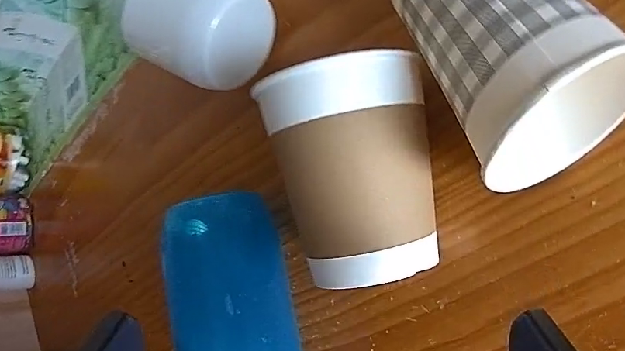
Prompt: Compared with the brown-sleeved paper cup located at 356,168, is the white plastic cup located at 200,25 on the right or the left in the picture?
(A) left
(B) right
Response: A

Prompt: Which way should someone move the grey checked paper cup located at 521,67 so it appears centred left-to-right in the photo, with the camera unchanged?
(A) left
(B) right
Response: A

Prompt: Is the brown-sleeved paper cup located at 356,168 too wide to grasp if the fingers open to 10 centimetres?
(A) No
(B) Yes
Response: A

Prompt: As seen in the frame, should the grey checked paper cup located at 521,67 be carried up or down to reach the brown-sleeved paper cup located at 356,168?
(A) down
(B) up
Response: A

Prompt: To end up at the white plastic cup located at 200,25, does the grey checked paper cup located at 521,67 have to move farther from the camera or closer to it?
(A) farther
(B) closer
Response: A

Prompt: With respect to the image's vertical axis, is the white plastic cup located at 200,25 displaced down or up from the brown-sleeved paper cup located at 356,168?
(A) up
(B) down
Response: A

